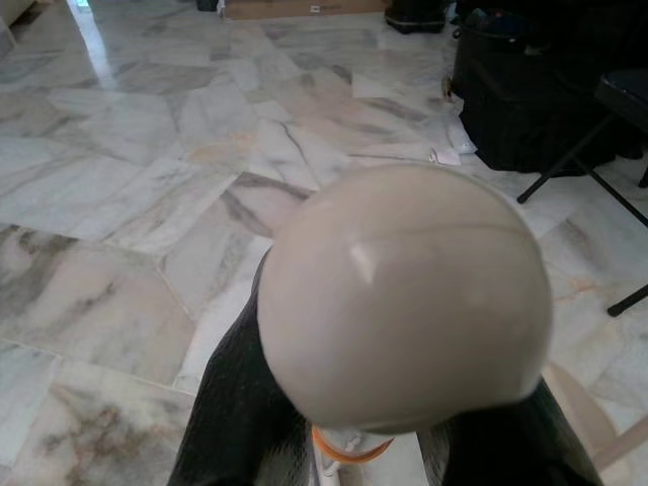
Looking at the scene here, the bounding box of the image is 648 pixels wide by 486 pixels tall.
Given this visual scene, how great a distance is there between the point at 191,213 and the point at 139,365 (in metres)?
0.46

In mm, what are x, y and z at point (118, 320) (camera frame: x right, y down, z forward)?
(-464, 175, 905)

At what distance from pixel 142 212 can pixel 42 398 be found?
52.9cm

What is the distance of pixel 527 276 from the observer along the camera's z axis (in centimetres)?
6.6

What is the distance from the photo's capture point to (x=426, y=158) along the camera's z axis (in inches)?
52.71

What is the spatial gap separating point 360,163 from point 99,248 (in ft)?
2.58

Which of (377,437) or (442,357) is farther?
(377,437)

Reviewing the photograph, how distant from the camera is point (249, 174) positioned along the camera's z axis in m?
1.27

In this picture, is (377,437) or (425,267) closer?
(425,267)

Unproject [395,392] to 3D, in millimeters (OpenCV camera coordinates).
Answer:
(10, 23, 62)

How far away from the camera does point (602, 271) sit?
1.01 metres

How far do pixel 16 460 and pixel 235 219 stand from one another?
672 millimetres

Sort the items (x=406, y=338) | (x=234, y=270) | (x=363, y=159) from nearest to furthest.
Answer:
(x=406, y=338)
(x=234, y=270)
(x=363, y=159)

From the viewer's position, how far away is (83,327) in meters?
0.89

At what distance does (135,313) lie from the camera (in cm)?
91.8

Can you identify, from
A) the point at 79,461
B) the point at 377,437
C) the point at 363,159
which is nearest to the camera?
the point at 377,437

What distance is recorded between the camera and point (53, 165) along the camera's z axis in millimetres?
1290

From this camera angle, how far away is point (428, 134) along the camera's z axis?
1.44m

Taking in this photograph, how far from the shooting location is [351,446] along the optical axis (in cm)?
10.6

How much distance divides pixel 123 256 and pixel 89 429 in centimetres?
42.4

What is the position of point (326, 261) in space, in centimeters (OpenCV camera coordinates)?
(0.0, 0.3, 6.5)

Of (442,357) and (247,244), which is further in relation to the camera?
(247,244)
